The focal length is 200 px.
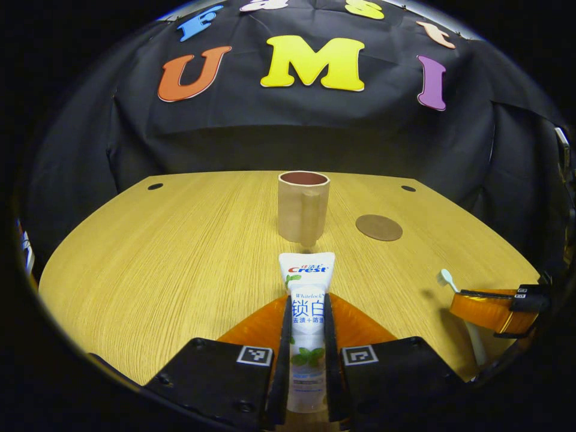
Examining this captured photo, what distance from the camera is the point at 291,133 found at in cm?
53.1

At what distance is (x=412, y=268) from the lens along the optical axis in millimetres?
213

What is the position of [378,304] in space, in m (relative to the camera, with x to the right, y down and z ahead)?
(0.094, 0.108, 0.168)

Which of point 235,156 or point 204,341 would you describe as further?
point 235,156

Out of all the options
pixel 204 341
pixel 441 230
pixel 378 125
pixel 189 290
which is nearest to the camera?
pixel 204 341

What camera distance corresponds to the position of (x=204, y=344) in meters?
0.065

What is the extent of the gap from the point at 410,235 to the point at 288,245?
8.29 inches

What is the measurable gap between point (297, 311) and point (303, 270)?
48 millimetres

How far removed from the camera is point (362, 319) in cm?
9.6

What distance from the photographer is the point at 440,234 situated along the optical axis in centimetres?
27.9

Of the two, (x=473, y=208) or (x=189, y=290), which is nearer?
(x=189, y=290)

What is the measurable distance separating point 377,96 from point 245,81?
1.401 feet

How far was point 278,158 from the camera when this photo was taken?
576 millimetres

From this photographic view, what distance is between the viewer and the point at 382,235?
0.282m

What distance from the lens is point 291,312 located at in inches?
4.61

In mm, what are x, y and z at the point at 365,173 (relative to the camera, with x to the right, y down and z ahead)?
(264, -172, 613)

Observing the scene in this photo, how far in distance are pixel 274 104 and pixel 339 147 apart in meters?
0.257

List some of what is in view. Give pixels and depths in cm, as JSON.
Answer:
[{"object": "toothbrush", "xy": [449, 281], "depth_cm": 14.2}, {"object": "wooden table", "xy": [167, 252], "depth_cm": 23.5}, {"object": "beige cup", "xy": [302, 206], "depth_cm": 23.2}, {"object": "white toothpaste tube", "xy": [306, 288], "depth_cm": 14.0}, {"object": "round brown coaster", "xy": [379, 228], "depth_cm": 30.3}]
